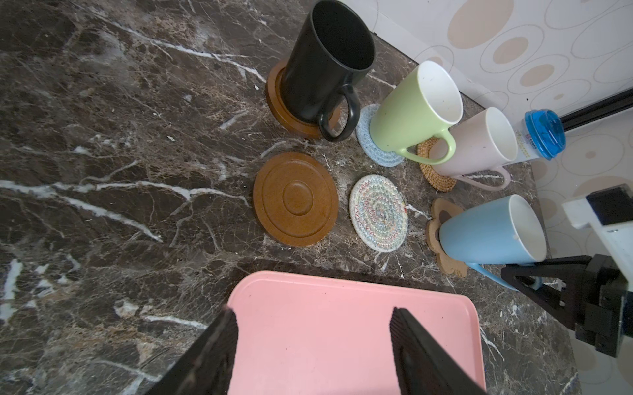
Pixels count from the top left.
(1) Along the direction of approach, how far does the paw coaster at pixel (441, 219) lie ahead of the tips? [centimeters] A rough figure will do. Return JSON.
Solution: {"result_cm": 26}
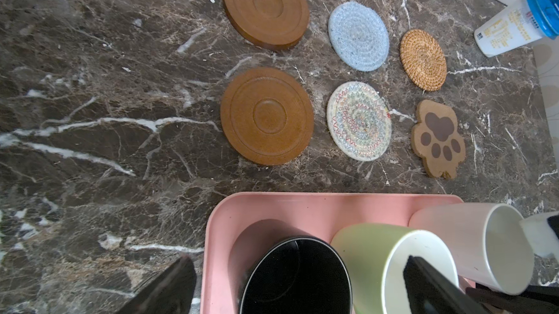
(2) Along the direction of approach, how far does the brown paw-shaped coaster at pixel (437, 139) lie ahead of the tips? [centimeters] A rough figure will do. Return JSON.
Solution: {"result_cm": 25}
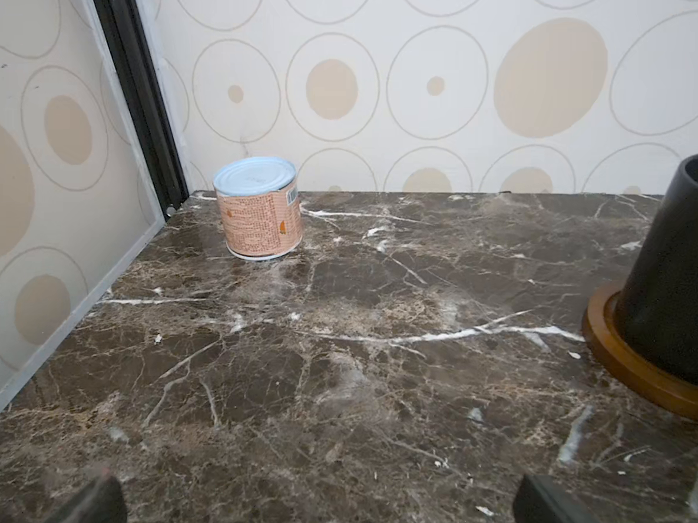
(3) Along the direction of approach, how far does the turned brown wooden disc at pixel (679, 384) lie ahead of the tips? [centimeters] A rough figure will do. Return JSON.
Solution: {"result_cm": 11}
